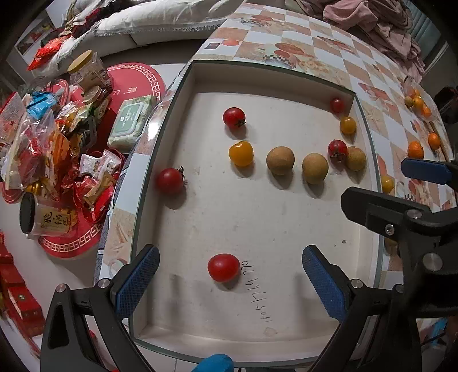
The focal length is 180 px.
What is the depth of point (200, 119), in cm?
17.3
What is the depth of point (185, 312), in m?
0.127
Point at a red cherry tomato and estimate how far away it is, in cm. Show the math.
Location: (223, 266)
Edges: (208, 272), (239, 262)
Size in pixels = sqrt((239 - 208)^2 + (272 - 262)^2) = 33 px
Real size: about 2.4 cm
Distance from the camera = focal length * real size / size in pixels = 180 * 2.4 / 33 = 13.1 cm
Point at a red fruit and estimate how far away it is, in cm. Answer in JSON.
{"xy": [232, 116], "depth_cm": 15.2}
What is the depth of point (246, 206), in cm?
15.0
